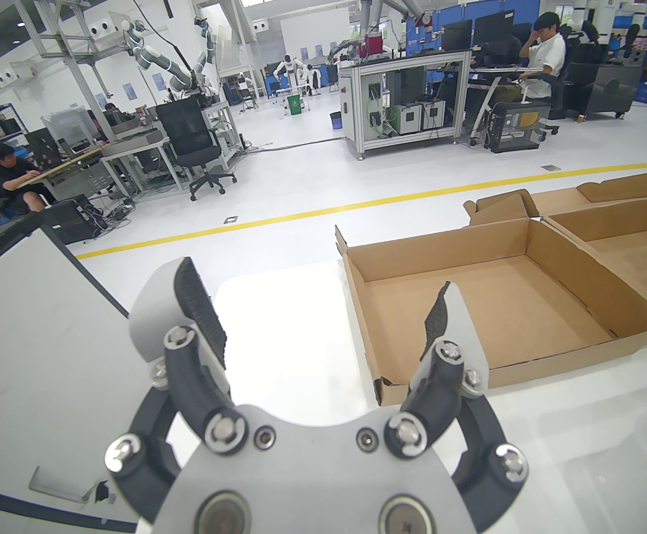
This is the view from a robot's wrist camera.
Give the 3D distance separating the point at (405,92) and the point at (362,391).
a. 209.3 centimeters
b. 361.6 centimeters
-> b
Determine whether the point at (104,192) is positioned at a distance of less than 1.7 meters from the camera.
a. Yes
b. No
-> b
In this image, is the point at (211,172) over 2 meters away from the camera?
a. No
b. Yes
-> b
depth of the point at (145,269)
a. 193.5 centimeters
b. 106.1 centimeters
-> a
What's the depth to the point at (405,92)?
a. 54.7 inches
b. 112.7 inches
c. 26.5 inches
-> b
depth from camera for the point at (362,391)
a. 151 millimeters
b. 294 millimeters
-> b
